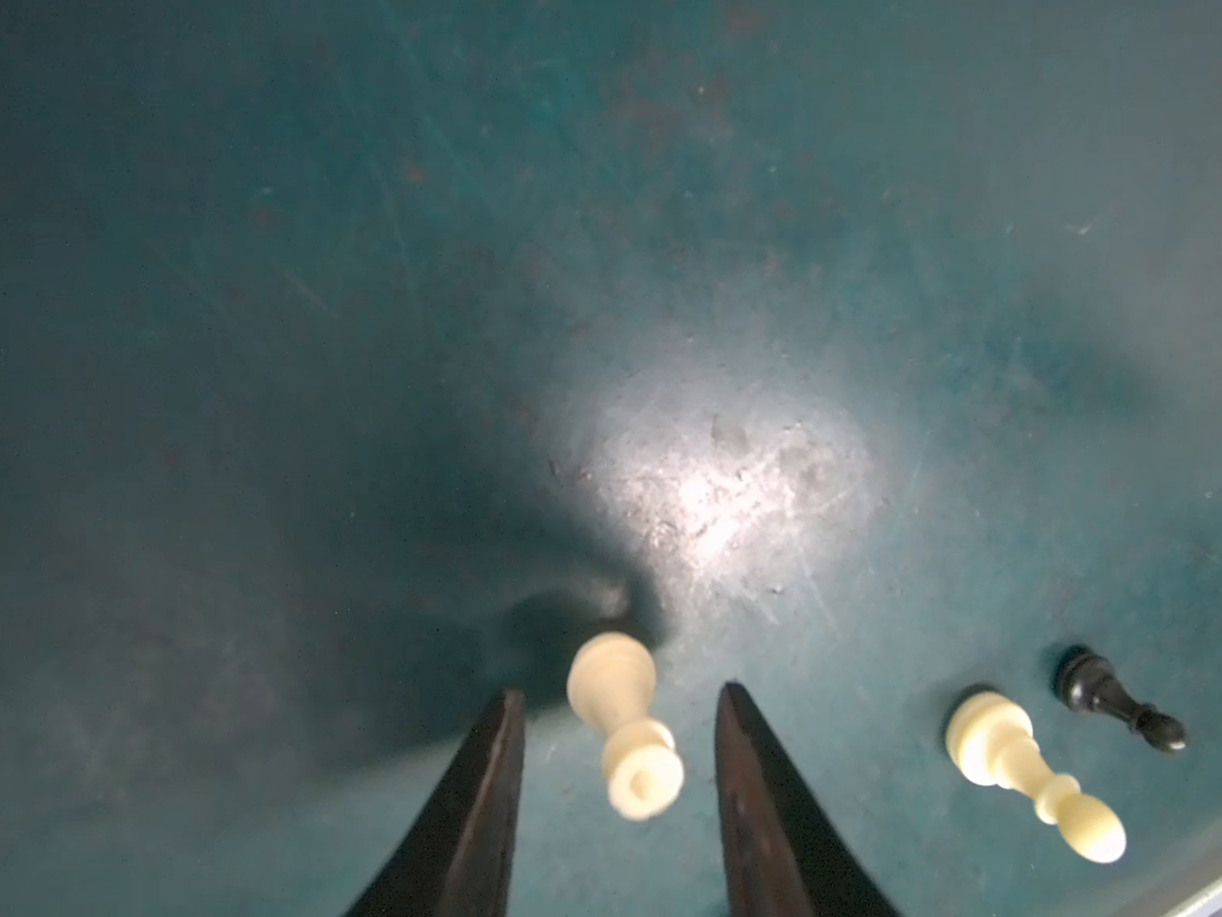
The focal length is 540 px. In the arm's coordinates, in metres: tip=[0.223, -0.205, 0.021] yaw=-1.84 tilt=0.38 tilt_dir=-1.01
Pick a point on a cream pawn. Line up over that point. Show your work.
Cream pawn: pixel (624, 725)
Spot straight below the gripper: (618, 729)
Error right in the image ≈ -0.001 m
Error up in the image ≈ 0.007 m
Image right, in the arm's axes = (cos(yaw), sin(yaw)) = (cos(-1.84), sin(-1.84)) = (-0.266, -0.964)
Image up, in the arm's axes = (-sin(yaw), cos(yaw)) = (0.964, -0.266)
Move = error right * image right + error up * image up = -0.001 * (-0.266, -0.964) + 0.007 * (0.964, -0.266) = (0.007, -0.001) m
Goal = tip + move = (0.223, -0.205) + (0.007, -0.001) = (0.230, -0.206) m
Distance to move = sqrt(0.007^2 + (-0.001)^2) = 0.007 m
Lined up to begin with (within 0.02 m)? 0.007 < 0.02, so yes
